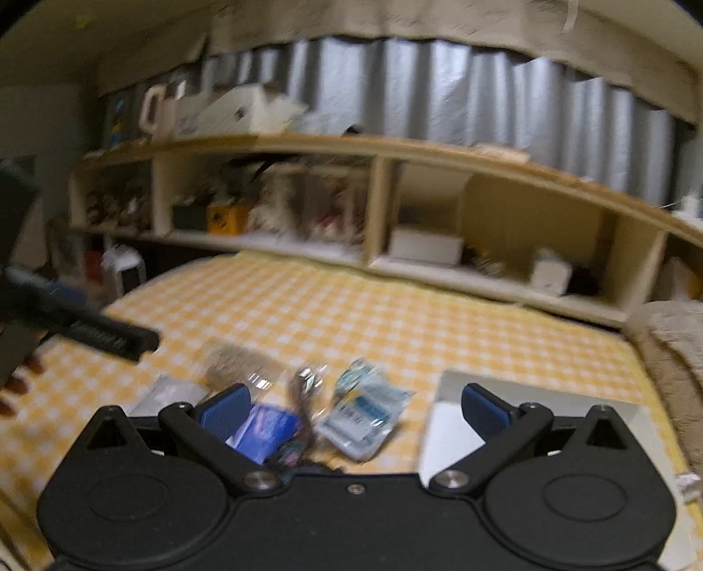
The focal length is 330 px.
1. how much farther is the point at (209, 68) compared to the point at (226, 263)
[centimetres] Roughly is fine. Leave out the unit.
19
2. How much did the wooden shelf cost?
I can't tell the shelf's price from a photo.
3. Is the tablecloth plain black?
No, it has a yellow and white checked pattern.
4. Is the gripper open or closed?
The gripper is open, with its two jaws spread apart.
5. Say whether the point at (340, 384) sits closer to the lens than the point at (149, 187) does. Yes or no?
Yes
6. Distance, the pale blue packet at (365, 413) to the long wooden shelf at (396, 211) (centimetres)? Roughly is fine. Leave out the unit.
58
7. Figure out the depth difference between the point at (570, 348) and the closer pale blue packet at (365, 413)
[centimetres] Roughly is fine. Leave out the unit.
19
